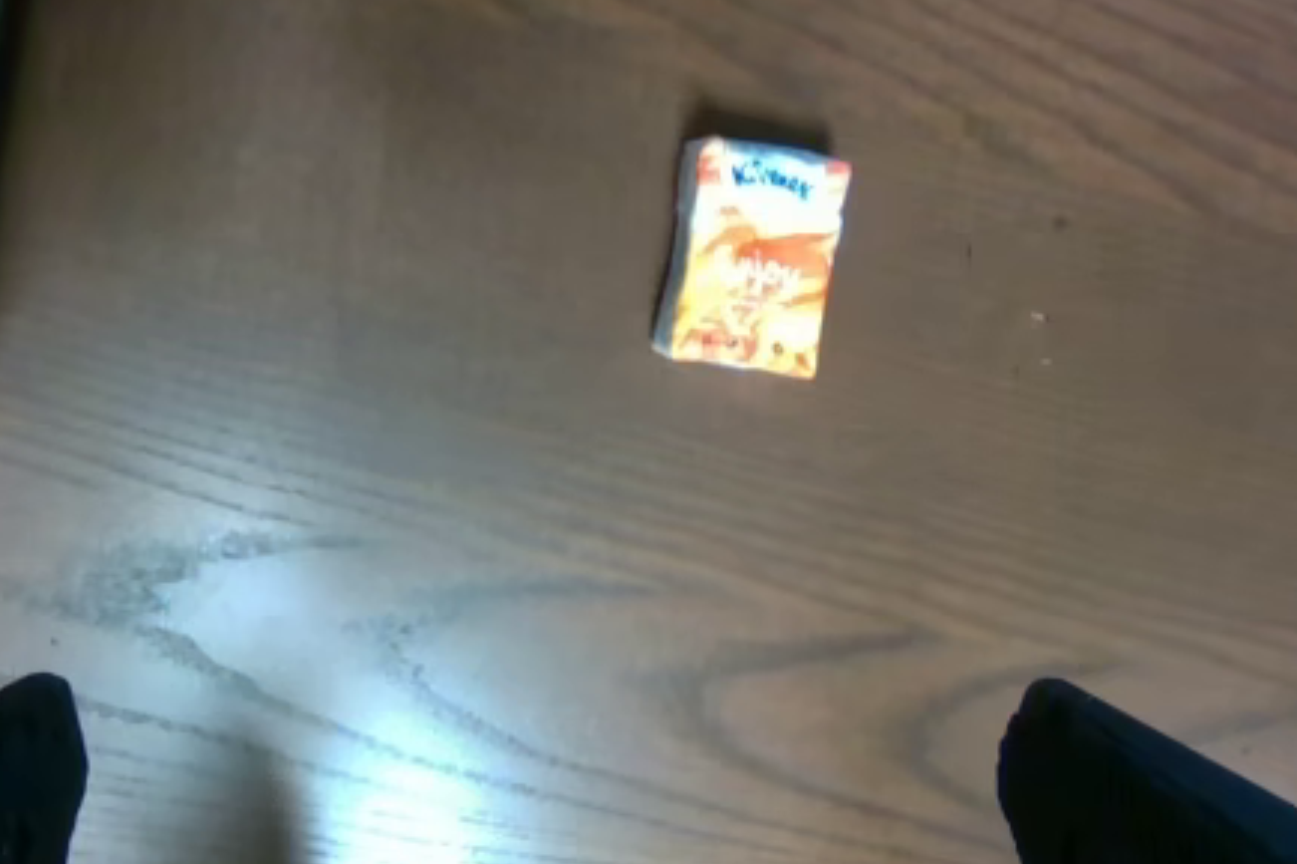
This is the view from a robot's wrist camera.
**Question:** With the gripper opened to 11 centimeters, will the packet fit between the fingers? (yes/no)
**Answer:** yes

